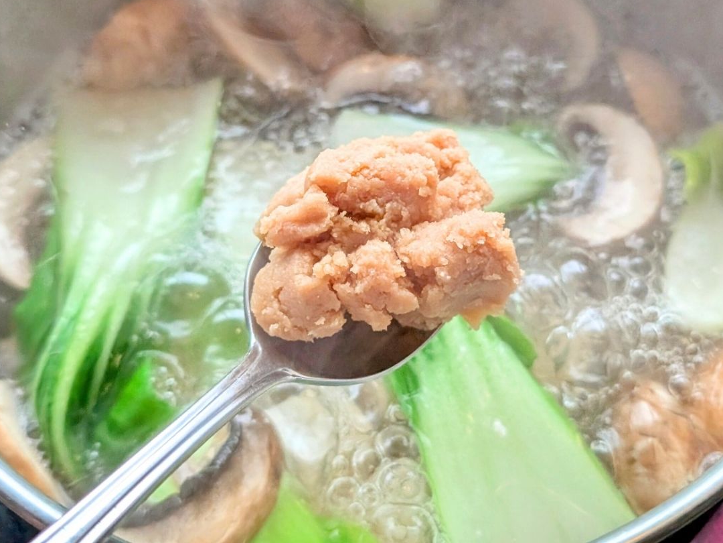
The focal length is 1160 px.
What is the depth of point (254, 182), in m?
0.291
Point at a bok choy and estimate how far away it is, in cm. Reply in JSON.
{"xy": [108, 254], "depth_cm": 27.6}
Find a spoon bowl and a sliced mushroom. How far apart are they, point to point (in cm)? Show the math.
Spoon bowl: pixel (335, 349), depth ≈ 24.0 cm
Sliced mushroom: pixel (395, 82), depth ≈ 31.0 cm
Difference across the image ≈ 6.0 cm
Depth difference = 31.0 - 24.0 = 7.0 cm
Total distance = √(difference across the image² + depth difference²) = √(6.0² + 7.0²) = 9.2 cm
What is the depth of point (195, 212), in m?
0.284
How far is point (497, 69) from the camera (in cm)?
31.1
